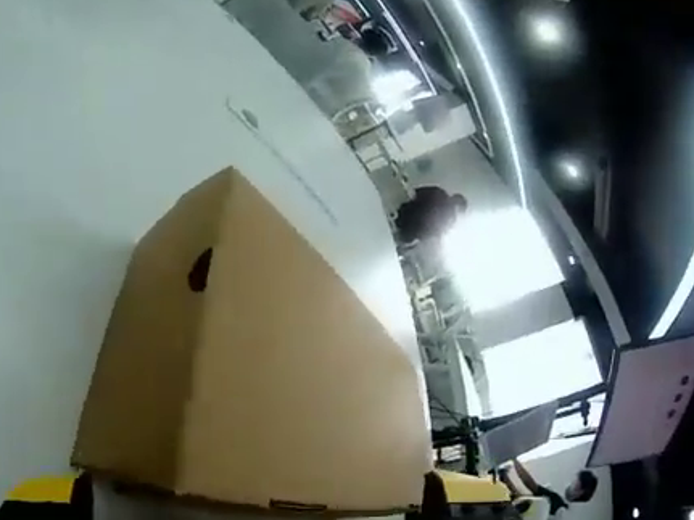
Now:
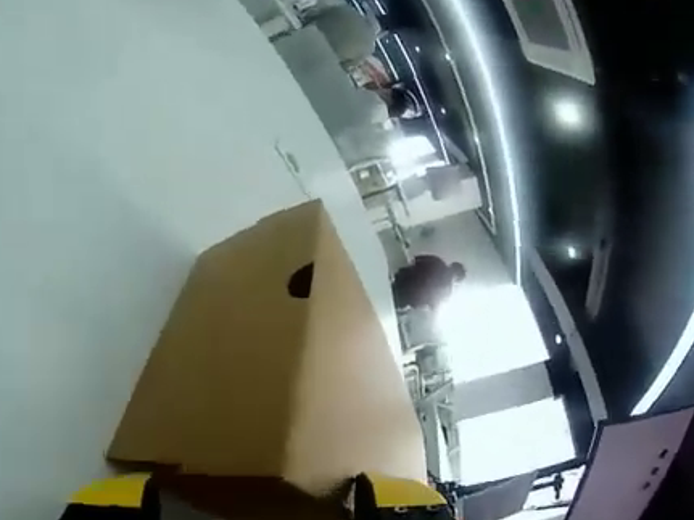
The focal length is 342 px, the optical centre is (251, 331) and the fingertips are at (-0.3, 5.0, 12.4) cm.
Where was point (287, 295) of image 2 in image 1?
[187, 288]
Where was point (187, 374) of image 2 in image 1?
[123, 370]
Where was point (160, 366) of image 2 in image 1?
[105, 368]
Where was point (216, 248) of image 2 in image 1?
[149, 234]
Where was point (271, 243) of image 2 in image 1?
[183, 227]
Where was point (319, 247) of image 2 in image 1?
[226, 225]
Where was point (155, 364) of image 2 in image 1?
[102, 365]
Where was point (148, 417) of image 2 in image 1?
[101, 421]
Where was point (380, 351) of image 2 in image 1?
[345, 316]
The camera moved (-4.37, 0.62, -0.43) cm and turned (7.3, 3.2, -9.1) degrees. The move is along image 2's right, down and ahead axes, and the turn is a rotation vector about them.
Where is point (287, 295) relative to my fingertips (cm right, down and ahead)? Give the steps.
In image 1: (187, 288)
Lens distortion: small
With the camera's turn undone = (187, 288) rotated by (-7.3, -3.2, 9.1) degrees = (172, 320)
Shift in x = 172 - 287 = -115 px
Pixels from centre = 172 - 251 = -79 px
Depth = (focal length * move right - pixels from centre * move ahead) / shift = (342 * (-4.37) - (-79) * (-0.43)) / (-115) = (-1494.54 - 33.97) / (-115) = -1528.51 / (-115) = 13.3 cm
Right of the camera = (x - centre x) * depth / focal length = (287 - 251) * 13.3 / 342 = 1.4 cm
Down from the camera = (y - centre y) * depth / focal length = (295 - 331) * 13.3 / 342 = -1.4 cm
Offset = (right, down, depth) - fingertips = (1.4, -1.4, 13.3) - (-0.3, 5.0, 12.4) = (1.7, -6.4, 0.9) cm
If I closed now, would that point be between the fingertips? no
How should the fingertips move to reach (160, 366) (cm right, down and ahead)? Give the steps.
In image 1: (105, 368)
Lens distortion: too large to triangulate
Depth by eye ~ 16.4 cm
Right of the camera = (x - centre x) * depth / focal length = (160 - 251) * 16.4 / 342 = -4.4 cm
Down from the camera = (y - centre y) * depth / focal length = (366 - 331) * 16.4 / 342 = 1.7 cm
Offset = (right, down, depth) - fingertips = (-4.4, 1.7, 16.4) - (-0.3, 5.0, 12.4) = (-4.1, -3.3, 4.0) cm
If I closed now, would that point be between the fingertips? no
